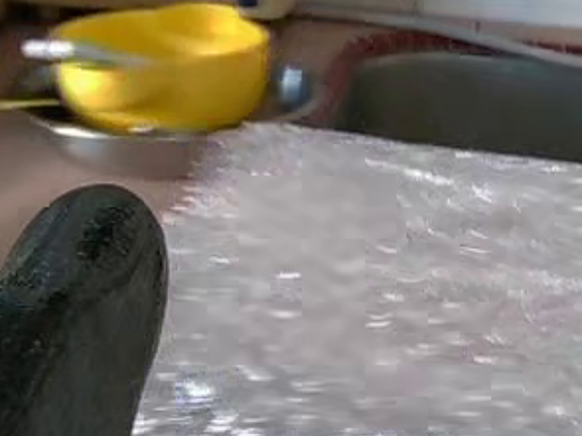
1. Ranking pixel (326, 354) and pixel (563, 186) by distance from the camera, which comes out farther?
pixel (563, 186)
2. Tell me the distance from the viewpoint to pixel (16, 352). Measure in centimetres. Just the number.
6.9
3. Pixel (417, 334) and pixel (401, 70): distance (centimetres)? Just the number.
44.1
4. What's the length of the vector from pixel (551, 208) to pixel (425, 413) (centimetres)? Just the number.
12.2
